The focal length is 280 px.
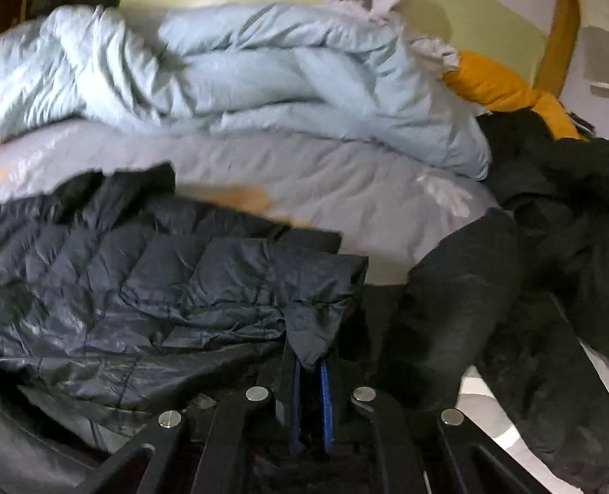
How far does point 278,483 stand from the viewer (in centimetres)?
9.9

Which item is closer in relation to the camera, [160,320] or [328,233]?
[160,320]

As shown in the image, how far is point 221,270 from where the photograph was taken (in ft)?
0.558

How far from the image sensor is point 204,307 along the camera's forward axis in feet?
0.534

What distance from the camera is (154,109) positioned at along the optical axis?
39.5cm

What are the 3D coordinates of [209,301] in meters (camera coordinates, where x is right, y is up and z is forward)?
(-0.057, -0.032, 0.163)

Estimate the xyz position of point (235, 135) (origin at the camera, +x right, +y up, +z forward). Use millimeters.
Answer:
(-118, 190, 448)

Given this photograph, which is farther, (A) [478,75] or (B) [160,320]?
(A) [478,75]

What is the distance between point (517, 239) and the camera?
0.531 feet

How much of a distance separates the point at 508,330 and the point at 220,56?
23.41 inches

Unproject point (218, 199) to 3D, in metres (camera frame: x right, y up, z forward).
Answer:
(-0.099, 0.056, 0.315)

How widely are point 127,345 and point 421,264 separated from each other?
20.9 centimetres

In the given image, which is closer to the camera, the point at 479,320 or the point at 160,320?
the point at 479,320

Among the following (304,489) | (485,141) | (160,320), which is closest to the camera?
(304,489)

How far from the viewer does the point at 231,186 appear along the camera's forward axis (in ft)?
1.109

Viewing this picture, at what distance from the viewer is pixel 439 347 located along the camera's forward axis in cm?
13.0

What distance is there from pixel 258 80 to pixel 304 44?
109mm

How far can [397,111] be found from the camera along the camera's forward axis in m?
0.438

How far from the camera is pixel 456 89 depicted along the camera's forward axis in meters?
0.583

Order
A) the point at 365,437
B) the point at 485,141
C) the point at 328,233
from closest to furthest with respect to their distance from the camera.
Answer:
the point at 365,437 < the point at 328,233 < the point at 485,141

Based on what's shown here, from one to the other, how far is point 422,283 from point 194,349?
0.492ft

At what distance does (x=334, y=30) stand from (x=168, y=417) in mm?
536

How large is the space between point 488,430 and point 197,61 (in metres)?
0.662
